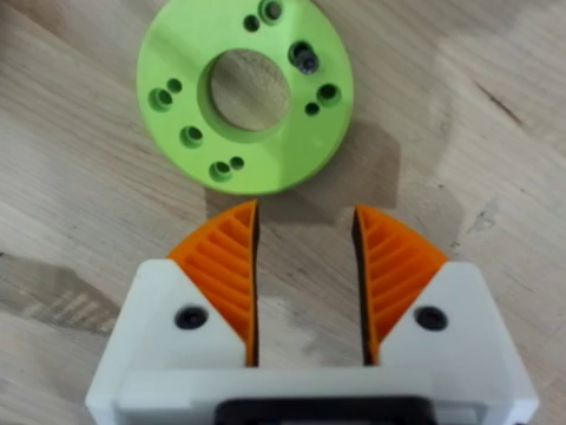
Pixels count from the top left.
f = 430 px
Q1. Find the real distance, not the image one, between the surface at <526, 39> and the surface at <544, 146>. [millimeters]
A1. About 50 millimeters.

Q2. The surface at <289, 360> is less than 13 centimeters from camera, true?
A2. no

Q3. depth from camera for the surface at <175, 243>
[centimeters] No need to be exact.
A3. Approximately 23 centimeters.

